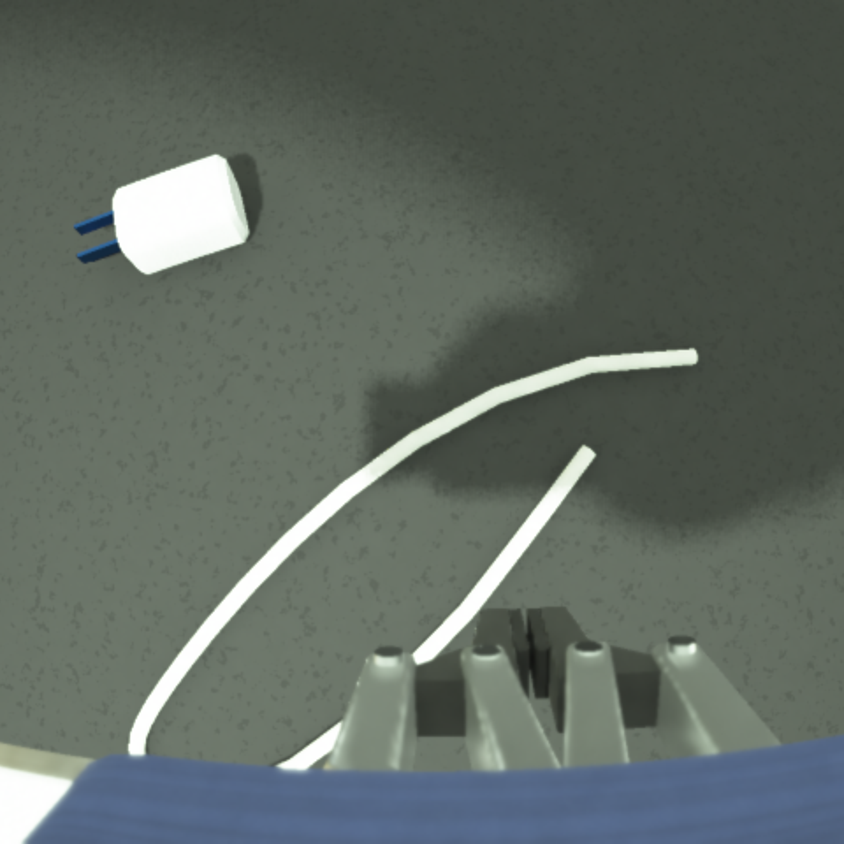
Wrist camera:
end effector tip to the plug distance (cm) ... 18.4
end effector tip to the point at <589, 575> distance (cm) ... 11.0
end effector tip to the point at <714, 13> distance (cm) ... 30.6
